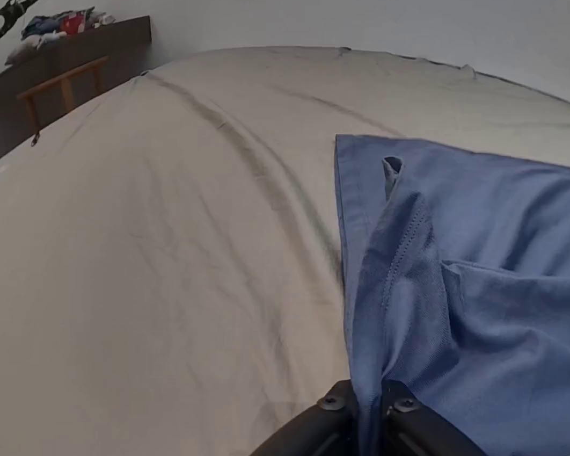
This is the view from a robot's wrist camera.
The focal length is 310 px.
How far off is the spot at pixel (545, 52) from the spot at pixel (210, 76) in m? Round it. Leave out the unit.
1.27

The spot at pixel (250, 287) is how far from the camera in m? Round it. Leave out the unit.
0.20

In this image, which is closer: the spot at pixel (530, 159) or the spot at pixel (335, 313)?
spot at pixel (335, 313)

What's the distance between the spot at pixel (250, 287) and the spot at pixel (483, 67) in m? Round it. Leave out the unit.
1.31

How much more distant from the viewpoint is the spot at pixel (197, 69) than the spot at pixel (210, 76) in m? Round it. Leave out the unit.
0.13

